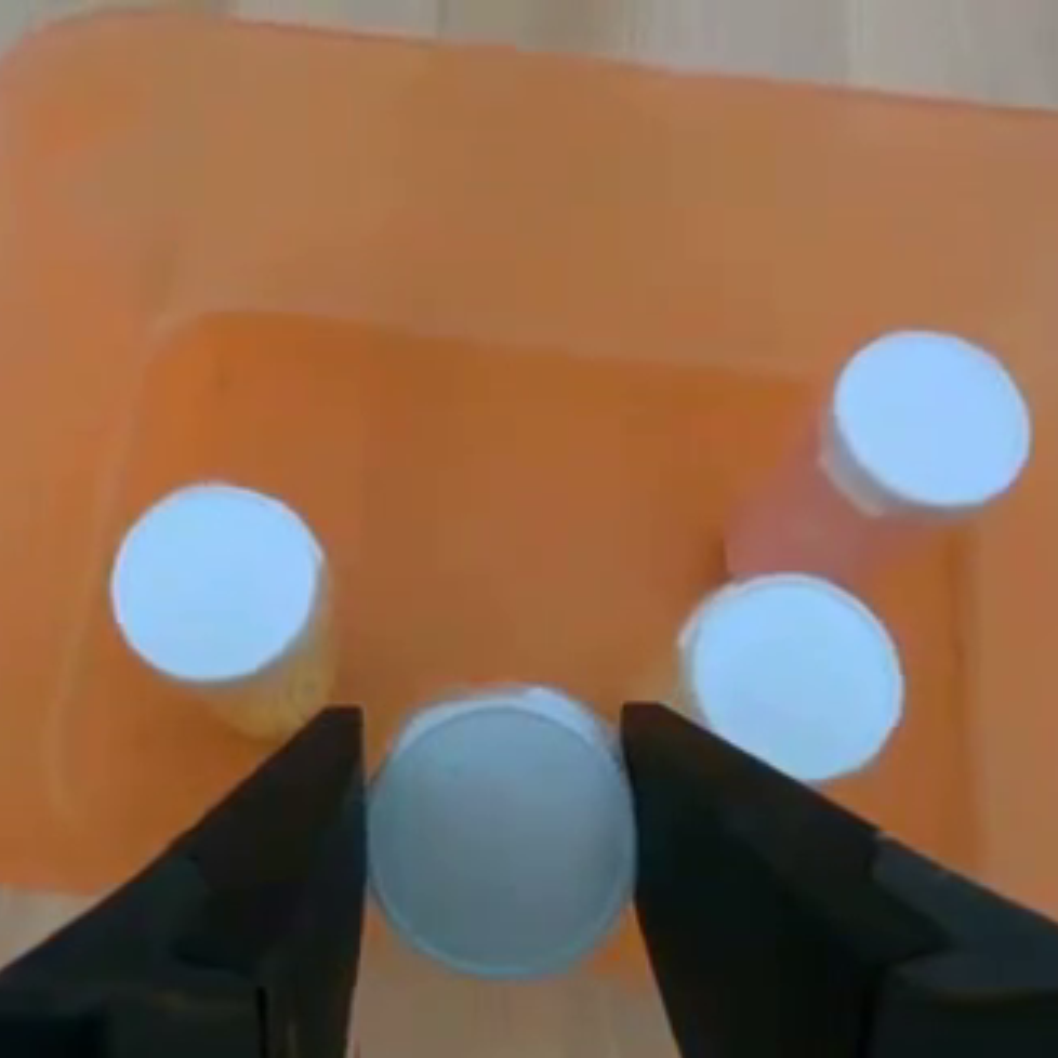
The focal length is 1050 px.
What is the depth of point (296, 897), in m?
0.07
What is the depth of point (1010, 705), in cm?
18.9
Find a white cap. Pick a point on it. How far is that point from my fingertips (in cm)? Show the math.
Where the fingertips would meet: pixel (511, 767), depth ≈ 10.9 cm
White cap: pixel (501, 812), depth ≈ 9.6 cm
Forward = object depth - fingertip depth = 9.6 - 10.9 = -1.3 cm
Right of the fingertips ≈ -0.2 cm
Down from the fingertips ≈ 0.2 cm
Distance = sqrt(forward^2 + right^2 + down^2) = sqrt((-1.3)^2 + (-0.2)^2 + 0.2^2) = 1.3 cm
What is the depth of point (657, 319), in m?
0.21
